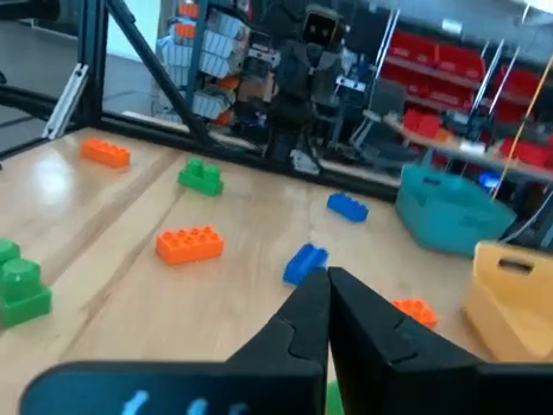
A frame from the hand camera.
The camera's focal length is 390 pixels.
After flipping this image so top swaps with bottom, is the green block seen at (5, 275) on the left or right?
a. right b. left

b

If the orange-red block seen at (187, 245) were shoved straight away from the green block seen at (5, 275), which way would it slide in the camera's view, right or left?
a. right b. left

a

If a robot sorting these two by position mixed up its rule and ordered them left-to-right instead of right-to-left, which comes first, the blue studded plastic brick seen at (312, 256) or the orange-red block seen at (187, 245)?
a. the blue studded plastic brick b. the orange-red block

b

Which of the blue studded plastic brick seen at (312, 256) or the green block seen at (5, 275) would a ball rolled straight from the camera at constant speed take longer to hit, if aimed at each in turn?
a. the blue studded plastic brick b. the green block

a

